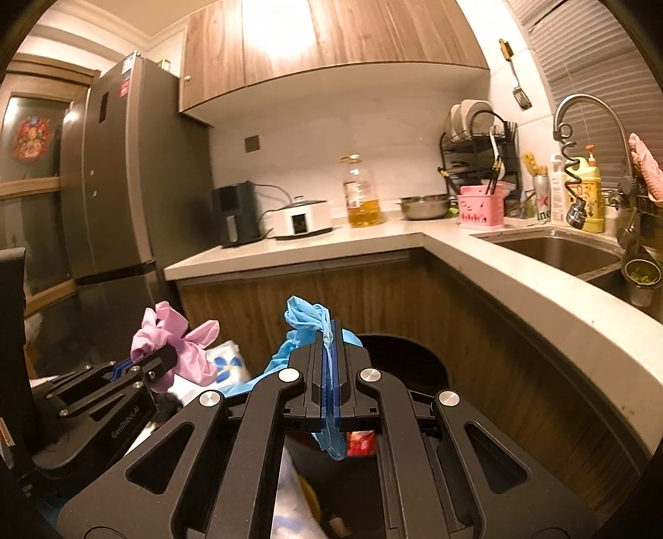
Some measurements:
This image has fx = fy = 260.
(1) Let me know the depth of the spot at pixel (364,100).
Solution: That's 116.8 cm.
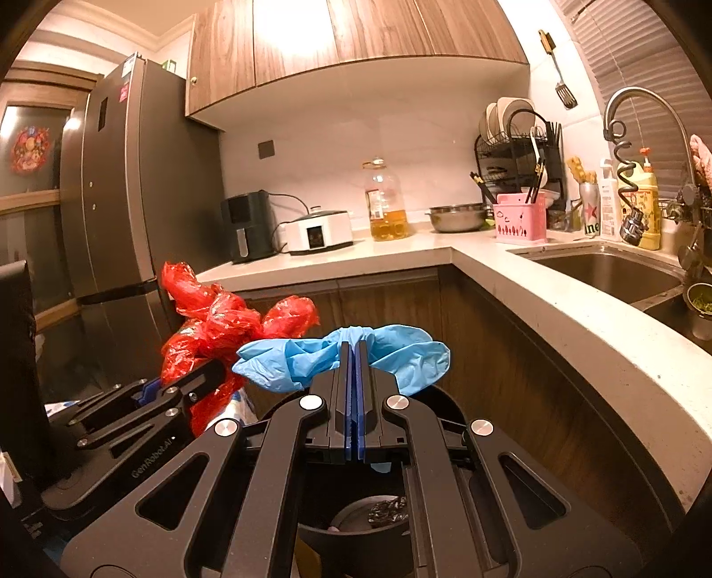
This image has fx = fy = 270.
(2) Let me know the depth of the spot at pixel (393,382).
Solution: That's 9.5 cm.
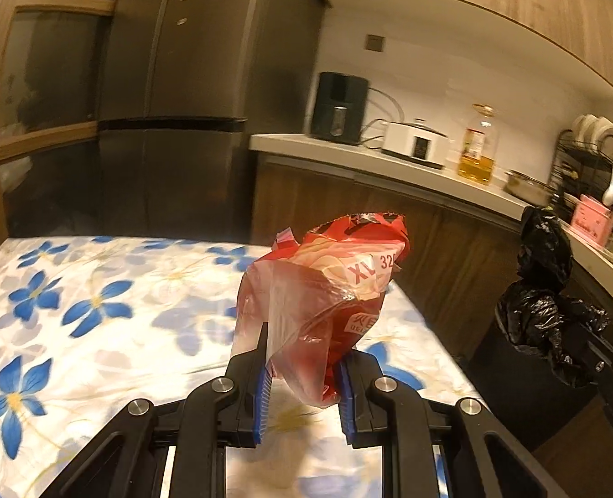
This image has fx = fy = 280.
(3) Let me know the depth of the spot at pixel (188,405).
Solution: That's 6.3 cm.
